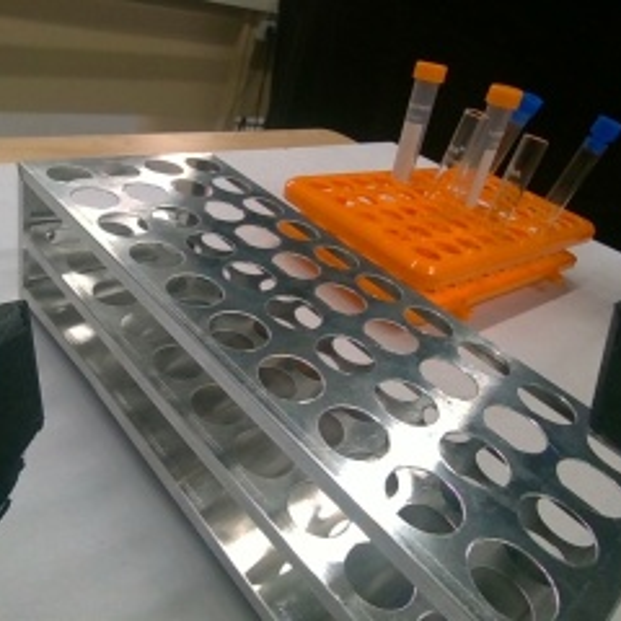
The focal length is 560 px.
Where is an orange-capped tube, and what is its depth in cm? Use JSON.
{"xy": [428, 73], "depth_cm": 38.4}
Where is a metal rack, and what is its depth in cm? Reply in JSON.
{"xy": [399, 487], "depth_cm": 13.0}
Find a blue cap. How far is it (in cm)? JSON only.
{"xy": [531, 102], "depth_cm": 39.7}
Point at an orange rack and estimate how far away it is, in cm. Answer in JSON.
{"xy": [464, 252], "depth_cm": 33.3}
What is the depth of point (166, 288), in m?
0.18
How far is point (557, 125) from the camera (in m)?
1.12
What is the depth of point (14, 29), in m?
1.41
